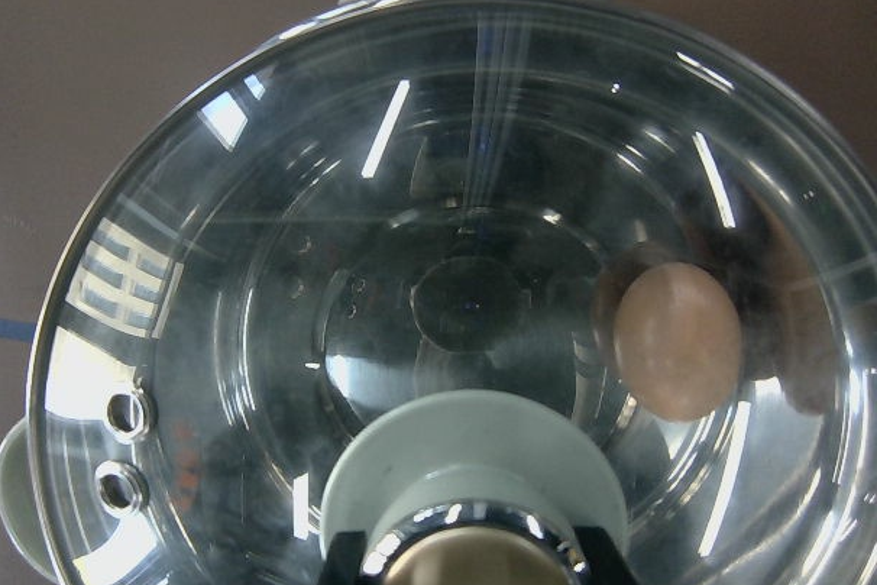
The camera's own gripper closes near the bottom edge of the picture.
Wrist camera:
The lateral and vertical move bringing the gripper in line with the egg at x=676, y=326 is 7.4 cm to the right and 5.1 cm up.
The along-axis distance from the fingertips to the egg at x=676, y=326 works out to 6.7 cm.
